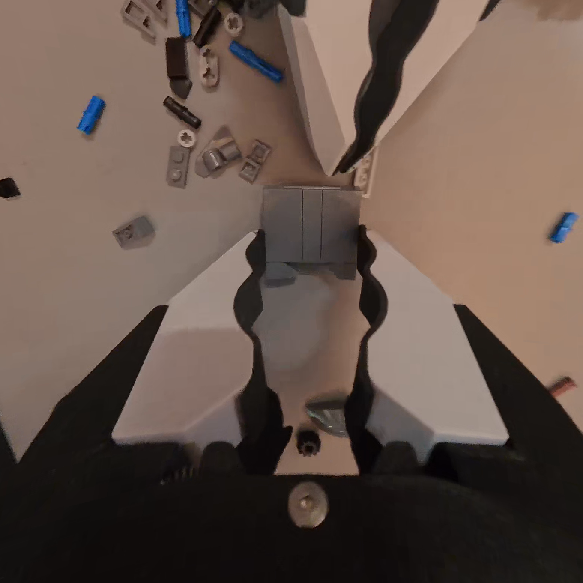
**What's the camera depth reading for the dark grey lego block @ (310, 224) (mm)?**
approx. 142mm

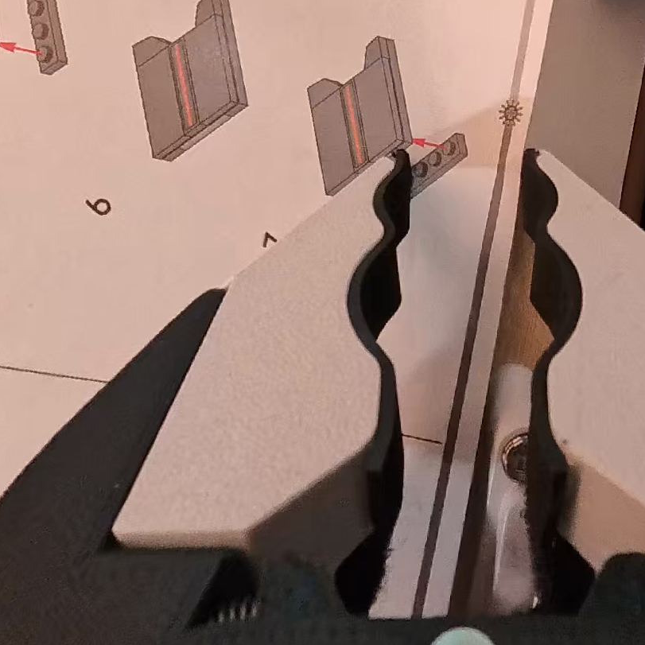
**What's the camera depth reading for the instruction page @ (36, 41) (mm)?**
approx. 144mm

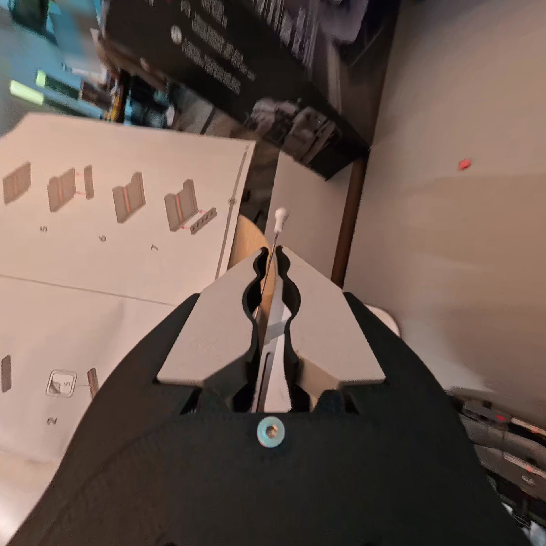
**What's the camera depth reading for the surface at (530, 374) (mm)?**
approx. 171mm

